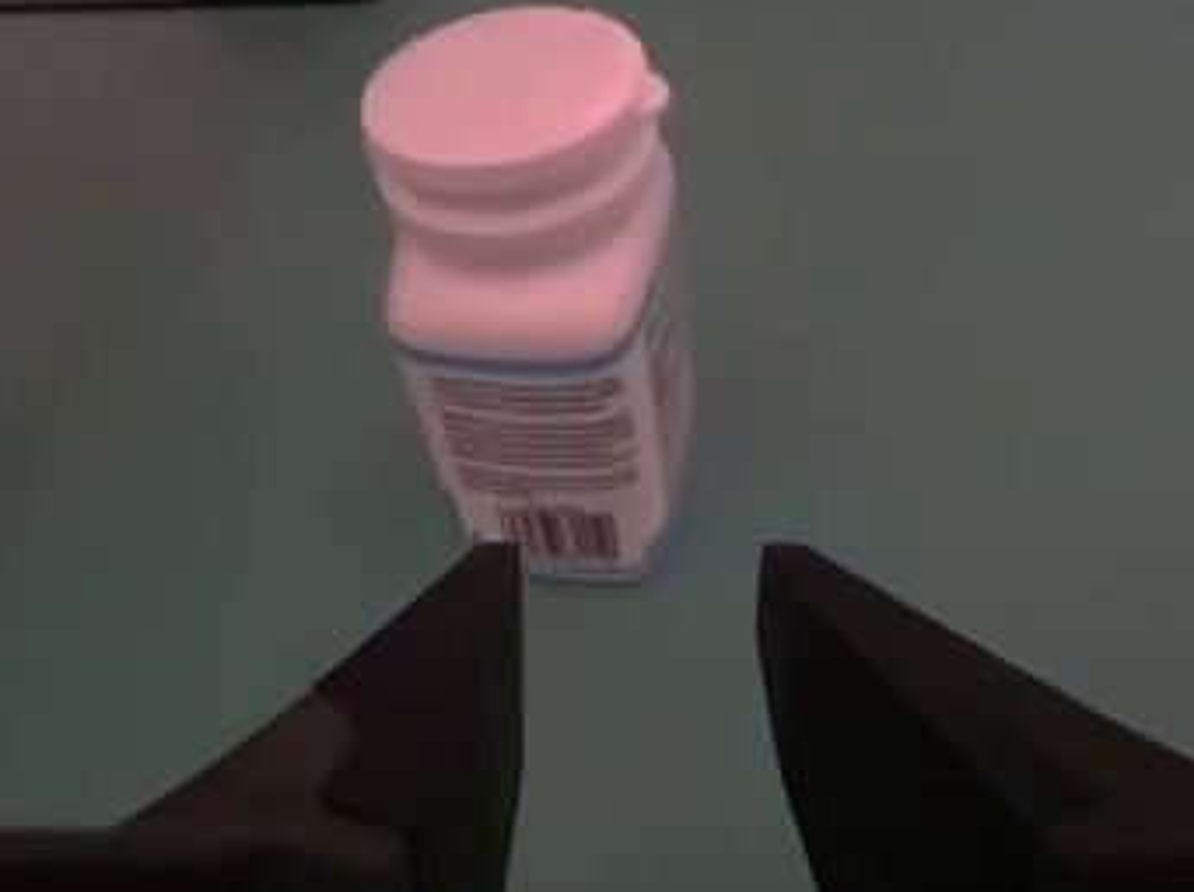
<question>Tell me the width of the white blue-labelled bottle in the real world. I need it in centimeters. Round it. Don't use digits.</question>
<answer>Four centimetres.</answer>
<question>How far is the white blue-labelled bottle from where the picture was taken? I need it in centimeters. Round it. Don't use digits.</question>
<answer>Fifteen centimetres.</answer>
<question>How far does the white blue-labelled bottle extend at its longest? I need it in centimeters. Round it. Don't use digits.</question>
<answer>Nine centimetres.</answer>
